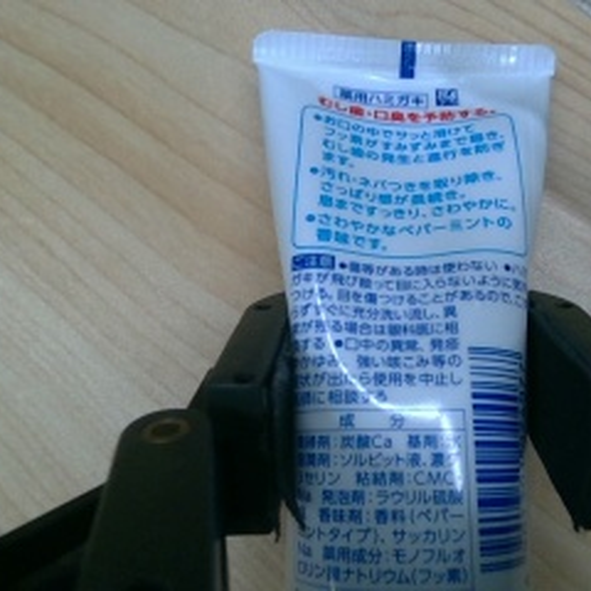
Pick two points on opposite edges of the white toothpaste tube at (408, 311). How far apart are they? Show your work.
Physical size ≈ 3.6 cm
Edges: (289, 311), (525, 311)
Apparent size = 525 - 289 = 236 px
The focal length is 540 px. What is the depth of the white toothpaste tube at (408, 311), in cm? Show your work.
Depth = focal length * physical size / apparent size = 540 * 3.6 / 236 = 8.2 cm
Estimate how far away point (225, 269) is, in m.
0.114
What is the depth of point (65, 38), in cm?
12.0
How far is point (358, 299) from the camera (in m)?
0.081
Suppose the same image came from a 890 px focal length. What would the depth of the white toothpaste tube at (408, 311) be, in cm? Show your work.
Depth = focal length * physical size / apparent size = 890 * 3.6 / 236 = 13.6 cm
